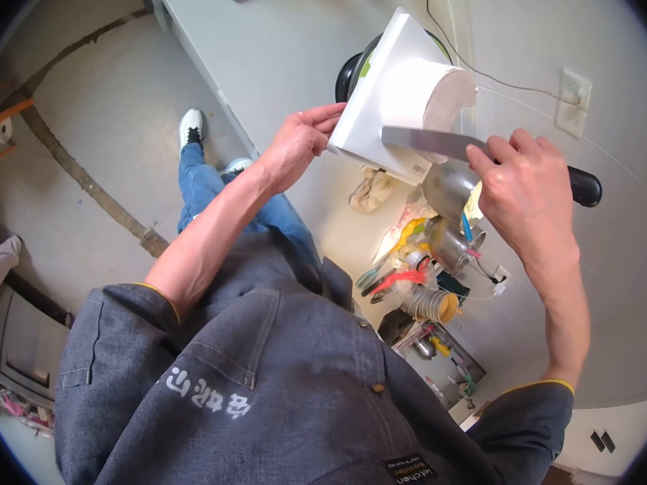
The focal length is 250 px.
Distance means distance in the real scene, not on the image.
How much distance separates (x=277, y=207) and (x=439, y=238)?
63.5 cm

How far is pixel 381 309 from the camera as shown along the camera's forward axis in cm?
129.4

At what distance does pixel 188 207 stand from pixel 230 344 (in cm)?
38.8

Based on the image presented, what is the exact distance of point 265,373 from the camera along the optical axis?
196 millimetres

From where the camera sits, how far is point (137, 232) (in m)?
1.094

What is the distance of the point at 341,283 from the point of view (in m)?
0.502

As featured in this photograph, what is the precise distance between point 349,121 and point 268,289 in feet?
0.839

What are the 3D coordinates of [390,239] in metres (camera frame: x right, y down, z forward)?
(0.232, -0.010, 0.838)

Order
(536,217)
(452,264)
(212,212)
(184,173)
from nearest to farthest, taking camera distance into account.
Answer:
1. (536,217)
2. (212,212)
3. (184,173)
4. (452,264)

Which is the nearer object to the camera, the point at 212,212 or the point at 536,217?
the point at 536,217

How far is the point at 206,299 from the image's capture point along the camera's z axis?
31.3 cm

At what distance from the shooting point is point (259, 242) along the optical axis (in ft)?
1.357

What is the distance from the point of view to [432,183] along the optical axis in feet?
2.086

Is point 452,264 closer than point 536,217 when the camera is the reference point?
No

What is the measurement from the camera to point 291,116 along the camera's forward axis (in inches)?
11.77

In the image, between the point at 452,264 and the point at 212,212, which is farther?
the point at 452,264

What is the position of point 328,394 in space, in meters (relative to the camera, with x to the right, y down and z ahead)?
(0.003, 0.124, 0.176)

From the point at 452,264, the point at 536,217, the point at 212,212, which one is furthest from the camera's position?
the point at 452,264

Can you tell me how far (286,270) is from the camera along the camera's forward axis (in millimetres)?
394

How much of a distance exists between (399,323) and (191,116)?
1.489 metres

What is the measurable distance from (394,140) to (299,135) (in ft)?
0.614

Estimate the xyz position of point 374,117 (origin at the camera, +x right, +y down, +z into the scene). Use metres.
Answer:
(0.077, -0.189, 0.338)

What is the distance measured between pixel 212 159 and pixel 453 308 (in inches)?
58.30
